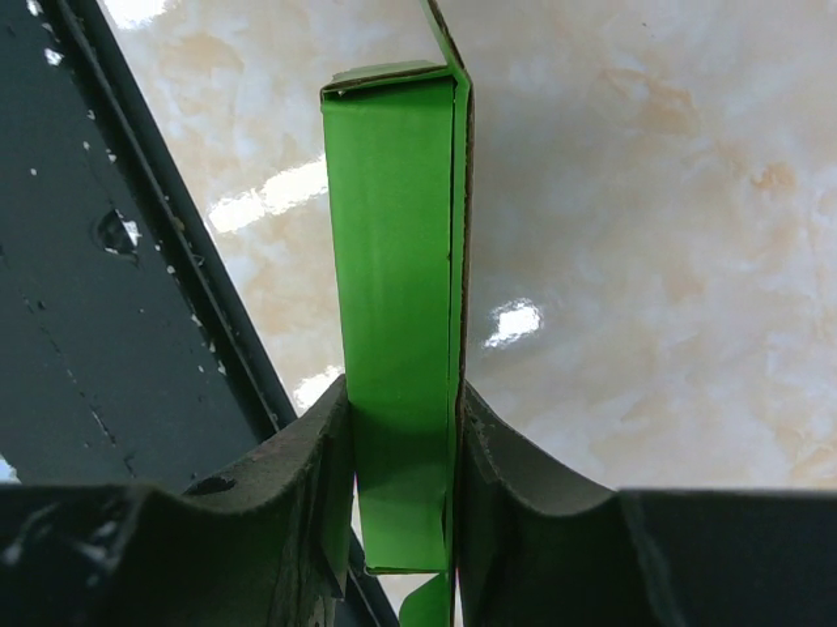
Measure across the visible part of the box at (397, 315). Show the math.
Physical span ≈ 2.6 cm
Edges: (342, 318), (464, 312)
Apparent span = √((464 − 342)² + (318 − 312)²) = 122 px
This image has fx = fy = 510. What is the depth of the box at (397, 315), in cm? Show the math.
Distance = focal length × physical span / apparent span = 510 × 2.6 / 122 = 10.9 cm
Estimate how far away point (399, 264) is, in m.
0.100
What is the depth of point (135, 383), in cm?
22.0
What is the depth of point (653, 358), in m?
0.208
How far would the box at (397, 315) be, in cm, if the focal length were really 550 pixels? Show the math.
Distance = focal length × physical span / apparent span = 550 × 2.6 / 122 = 11.7 cm
